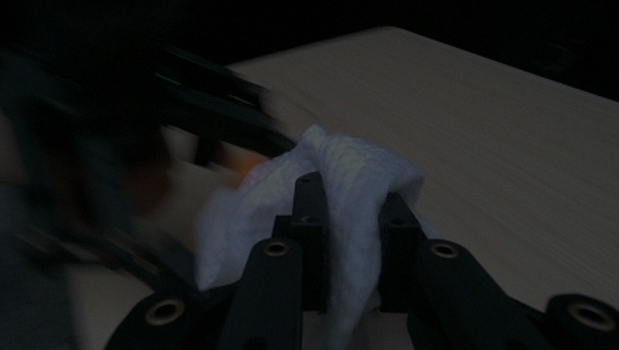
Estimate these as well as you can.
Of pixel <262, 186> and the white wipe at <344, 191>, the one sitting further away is pixel <262, 186>.
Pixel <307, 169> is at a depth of 115 mm.
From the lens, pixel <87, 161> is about 114 mm away.
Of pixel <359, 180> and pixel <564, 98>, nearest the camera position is pixel <359, 180>.
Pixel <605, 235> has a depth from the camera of 246 mm.
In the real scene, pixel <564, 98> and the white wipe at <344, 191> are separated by 472 mm, point to point.
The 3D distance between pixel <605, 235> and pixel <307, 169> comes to 270 mm.
